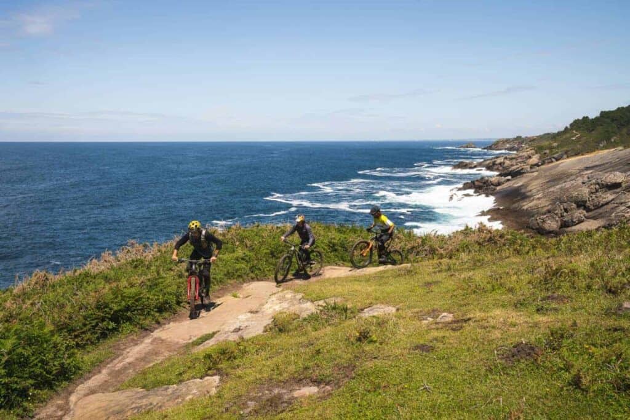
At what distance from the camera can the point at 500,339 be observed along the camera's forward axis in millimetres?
7523

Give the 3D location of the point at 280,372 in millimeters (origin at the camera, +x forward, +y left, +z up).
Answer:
(8211, 702, -3282)

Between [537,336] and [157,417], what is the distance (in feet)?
22.9

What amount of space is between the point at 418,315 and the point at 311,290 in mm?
5303

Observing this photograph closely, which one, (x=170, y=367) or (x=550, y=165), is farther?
(x=550, y=165)

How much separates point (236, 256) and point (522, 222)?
33237mm

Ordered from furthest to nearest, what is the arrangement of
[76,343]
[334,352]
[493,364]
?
[76,343]
[334,352]
[493,364]

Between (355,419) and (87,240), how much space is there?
50642 mm

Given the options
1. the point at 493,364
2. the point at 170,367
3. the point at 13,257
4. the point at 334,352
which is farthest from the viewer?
the point at 13,257

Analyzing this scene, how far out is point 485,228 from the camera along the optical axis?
2347 cm

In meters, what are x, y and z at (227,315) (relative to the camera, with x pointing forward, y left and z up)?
(13.82, 2.98, -3.58)

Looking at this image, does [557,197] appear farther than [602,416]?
Yes

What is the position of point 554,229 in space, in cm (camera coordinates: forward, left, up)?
(3416, -2009, -160)

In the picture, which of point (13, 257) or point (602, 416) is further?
point (13, 257)

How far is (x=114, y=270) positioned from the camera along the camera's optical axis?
17.8 meters

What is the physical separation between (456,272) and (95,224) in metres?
54.7

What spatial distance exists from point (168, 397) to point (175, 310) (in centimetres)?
684

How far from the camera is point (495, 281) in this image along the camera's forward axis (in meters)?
11.6

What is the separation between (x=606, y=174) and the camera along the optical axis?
40094 millimetres

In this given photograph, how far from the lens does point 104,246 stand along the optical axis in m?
45.6

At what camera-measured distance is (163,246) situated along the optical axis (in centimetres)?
2231

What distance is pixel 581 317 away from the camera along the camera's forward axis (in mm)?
7789

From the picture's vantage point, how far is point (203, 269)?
557 inches
